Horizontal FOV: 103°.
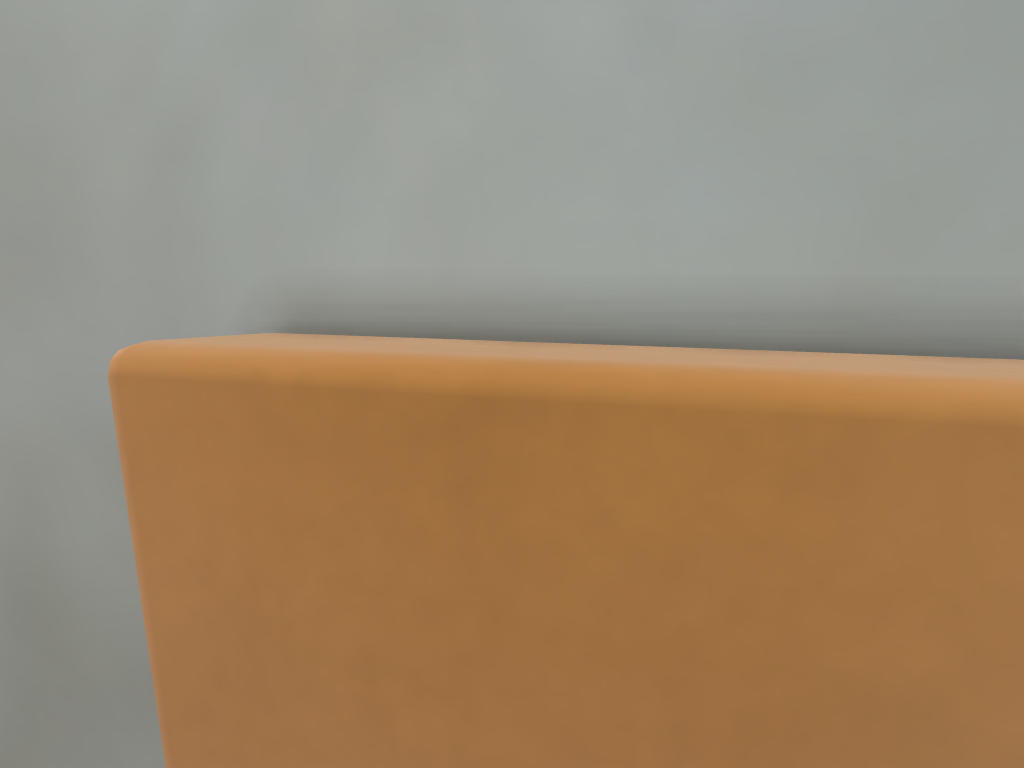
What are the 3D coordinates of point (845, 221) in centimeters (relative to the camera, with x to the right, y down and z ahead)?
(18.1, -8.8, 22.3)

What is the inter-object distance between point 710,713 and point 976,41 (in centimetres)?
33.7

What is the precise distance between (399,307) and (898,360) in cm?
26.6

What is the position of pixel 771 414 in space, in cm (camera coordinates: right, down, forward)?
(8.9, 1.0, 14.1)

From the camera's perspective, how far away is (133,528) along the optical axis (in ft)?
0.634

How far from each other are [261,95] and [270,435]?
229mm

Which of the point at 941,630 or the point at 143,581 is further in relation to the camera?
the point at 143,581

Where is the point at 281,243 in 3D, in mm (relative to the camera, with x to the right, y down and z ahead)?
(-154, -94, 273)

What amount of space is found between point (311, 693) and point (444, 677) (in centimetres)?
6.8

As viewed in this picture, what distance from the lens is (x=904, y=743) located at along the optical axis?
0.153m

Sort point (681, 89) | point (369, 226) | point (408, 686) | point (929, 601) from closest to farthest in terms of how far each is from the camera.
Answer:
point (929, 601)
point (408, 686)
point (681, 89)
point (369, 226)

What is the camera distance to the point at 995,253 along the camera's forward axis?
8.46 inches

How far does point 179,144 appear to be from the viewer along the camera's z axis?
0.894ft

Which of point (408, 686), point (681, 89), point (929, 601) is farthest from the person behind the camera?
point (681, 89)

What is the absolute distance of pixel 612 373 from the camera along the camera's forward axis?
0.152 meters

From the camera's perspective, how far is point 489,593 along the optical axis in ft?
0.555

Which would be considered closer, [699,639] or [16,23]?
[699,639]

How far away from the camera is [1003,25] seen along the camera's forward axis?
0.199m

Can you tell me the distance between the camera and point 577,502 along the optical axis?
157 millimetres

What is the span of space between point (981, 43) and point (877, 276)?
11.5 cm

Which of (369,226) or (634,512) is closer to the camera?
(634,512)

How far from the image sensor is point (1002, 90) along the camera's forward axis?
203 millimetres

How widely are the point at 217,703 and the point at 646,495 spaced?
0.233 metres
